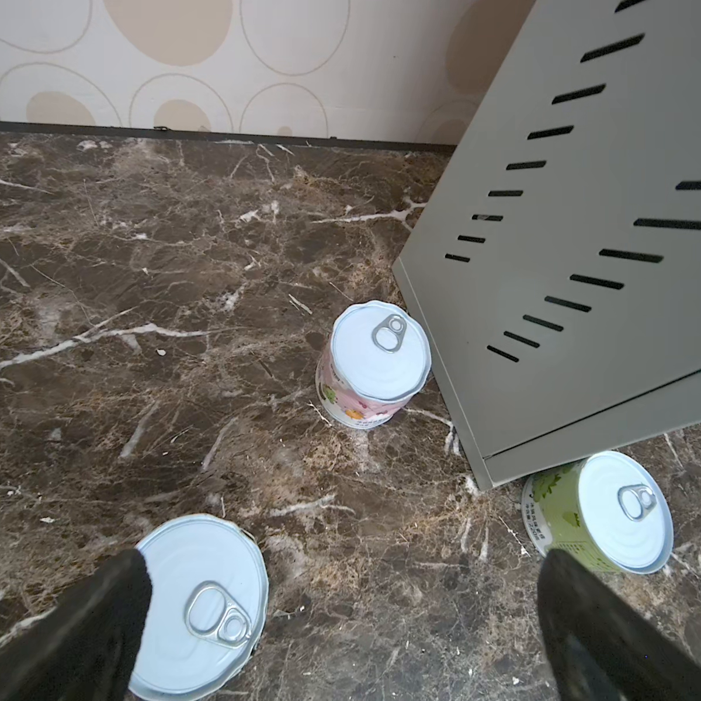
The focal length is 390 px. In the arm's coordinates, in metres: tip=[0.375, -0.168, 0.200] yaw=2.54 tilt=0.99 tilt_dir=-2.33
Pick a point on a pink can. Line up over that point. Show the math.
Pink can: pixel (204, 606)
Going straight down, the gripper lands at: (270, 580)
Gap right in the image ≈ -0.036 m
Gap up in the image ≈ -0.010 m
Image right, in the arm's axes = (cos(yaw), sin(yaw)) = (cos(2.54), sin(2.54)) = (-0.824, 0.566)
Image up, in the arm's axes = (-sin(yaw), cos(yaw)) = (-0.566, -0.824)
Move = gap right * image right + gap up * image up = -0.036 * (-0.824, 0.566) + (-0.010) * (-0.566, -0.824) = (0.035, -0.012) m
Goal = tip + move = (0.375, -0.168) + (0.035, -0.012) = (0.410, -0.180) m
Length of the move = sqrt(0.035^2 + (-0.012)^2) = 0.037 m
Lined up before moving (within 0.02 m)? 0.037 >= 0.02, so no
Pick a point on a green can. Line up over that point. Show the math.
Green can: pixel (600, 516)
Going straight down, the gripper lands at: (270, 580)
Gap right in the image ≈ 0.213 m
Gap up in the image ≈ 0.035 m
Image right, in the arm's axes = (cos(yaw), sin(yaw)) = (cos(2.54), sin(2.54)) = (-0.824, 0.566)
Image up, in the arm's axes = (-sin(yaw), cos(yaw)) = (-0.566, -0.824)
Move = gap right * image right + gap up * image up = 0.213 * (-0.824, 0.566) + 0.035 * (-0.566, -0.824) = (-0.195, 0.092) m
Goal = tip + move = (0.375, -0.168) + (-0.195, 0.092) = (0.180, -0.076) m
Length of the move = sqrt((-0.195)^2 + 0.092^2) = 0.216 m
Lined up before moving (within 0.02 m)? 0.216 >= 0.02, so no
